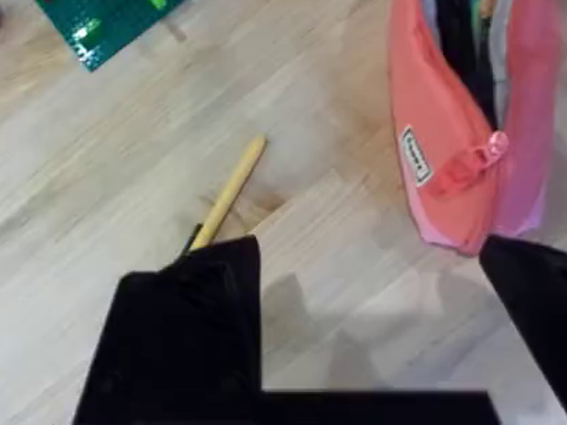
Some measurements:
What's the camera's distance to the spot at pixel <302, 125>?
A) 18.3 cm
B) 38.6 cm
B)
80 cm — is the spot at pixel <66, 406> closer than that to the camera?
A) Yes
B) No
A)
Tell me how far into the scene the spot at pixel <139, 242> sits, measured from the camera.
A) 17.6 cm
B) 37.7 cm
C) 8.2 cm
B)
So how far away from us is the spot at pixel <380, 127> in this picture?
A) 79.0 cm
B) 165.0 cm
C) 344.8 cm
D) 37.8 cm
D)
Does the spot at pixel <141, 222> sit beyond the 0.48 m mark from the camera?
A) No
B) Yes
A)
